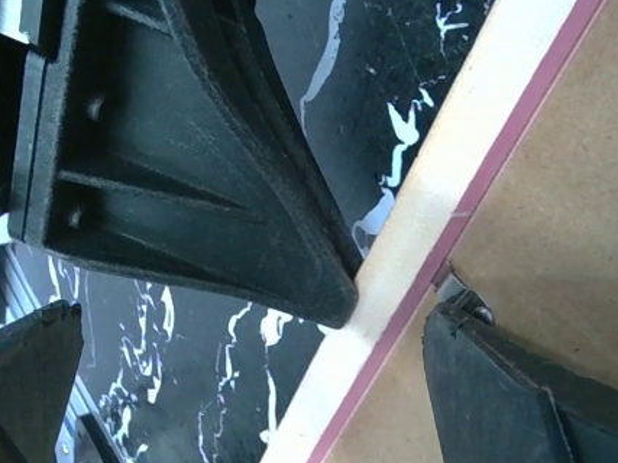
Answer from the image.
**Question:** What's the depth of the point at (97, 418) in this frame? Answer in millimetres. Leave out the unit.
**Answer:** 413

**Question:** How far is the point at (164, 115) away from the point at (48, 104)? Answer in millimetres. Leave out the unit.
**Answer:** 24

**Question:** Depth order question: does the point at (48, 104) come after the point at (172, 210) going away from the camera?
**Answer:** No.

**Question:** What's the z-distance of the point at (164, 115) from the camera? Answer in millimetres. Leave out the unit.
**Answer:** 138

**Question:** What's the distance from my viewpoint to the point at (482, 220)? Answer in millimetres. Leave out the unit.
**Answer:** 142

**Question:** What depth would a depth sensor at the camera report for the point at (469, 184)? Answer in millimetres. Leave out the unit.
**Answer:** 134

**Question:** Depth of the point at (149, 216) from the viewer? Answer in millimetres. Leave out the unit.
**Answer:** 153

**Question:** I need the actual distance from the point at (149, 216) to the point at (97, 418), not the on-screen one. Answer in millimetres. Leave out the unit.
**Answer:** 308

